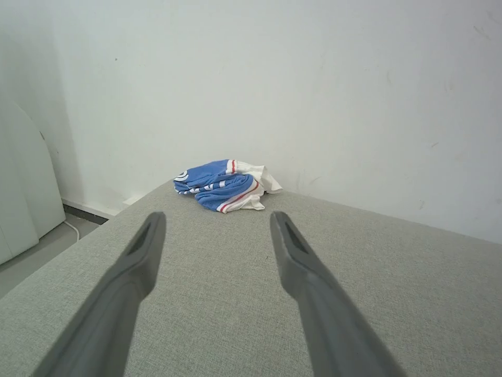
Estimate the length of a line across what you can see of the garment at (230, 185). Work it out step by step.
Physical size ≈ 18.8 cm
Endpoints: (176, 190), (276, 181)
Size in pixels = √((276 − 176)² + (190 − 181)²) = 100 px
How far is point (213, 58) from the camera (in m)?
0.59
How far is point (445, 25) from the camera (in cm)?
41.7
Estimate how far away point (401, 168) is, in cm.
53.5
